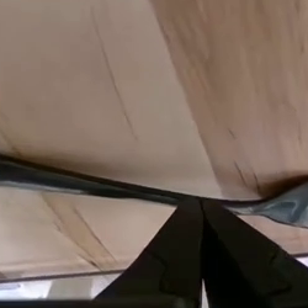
Input: Assess if point [260, 169] is at a larger distance from the camera than point [262, 64].
Output: yes
Input: please estimate depth for the dark steel fork at pixel [134, 189]
Reply in plain English.
Output: That's 11.5 cm.
Input: In terms of distance from the camera, by what margin does point [164, 171] exceed point [106, 68]? Reply in plain English.
Output: It's 2.3 cm farther away.
Input: What distance separates point [138, 24] from the camera? Reply in plain English.
Output: Looks like 8.3 cm.
Input: From the camera, how far is point [81, 25]? Reply in plain English.
Output: About 8.3 cm from the camera.
Input: Could you estimate how far point [266, 133] is from the camera? Reply in plain English.
Output: Its depth is about 10.3 cm.
Input: How distant is point [81, 25] from the dark steel fork at pixel [134, 189]? Reply in plain English.
Output: 4.9 cm
